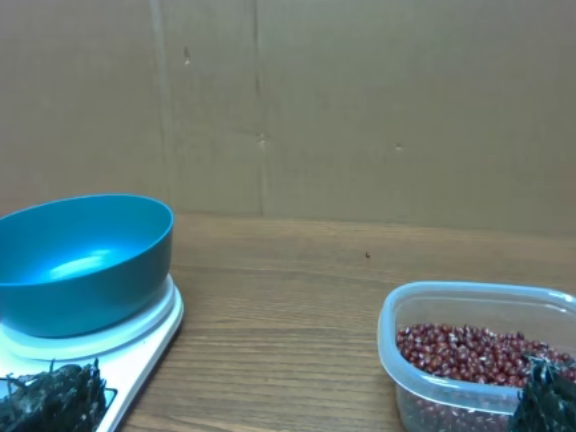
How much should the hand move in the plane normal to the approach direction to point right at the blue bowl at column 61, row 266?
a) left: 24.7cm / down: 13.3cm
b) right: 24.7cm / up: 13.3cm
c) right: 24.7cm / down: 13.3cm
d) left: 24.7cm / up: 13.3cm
a) left: 24.7cm / down: 13.3cm
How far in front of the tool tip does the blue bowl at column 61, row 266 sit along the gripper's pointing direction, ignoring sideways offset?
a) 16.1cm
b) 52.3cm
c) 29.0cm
c) 29.0cm
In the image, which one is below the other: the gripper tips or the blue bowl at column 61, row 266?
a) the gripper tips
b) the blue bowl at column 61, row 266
a) the gripper tips
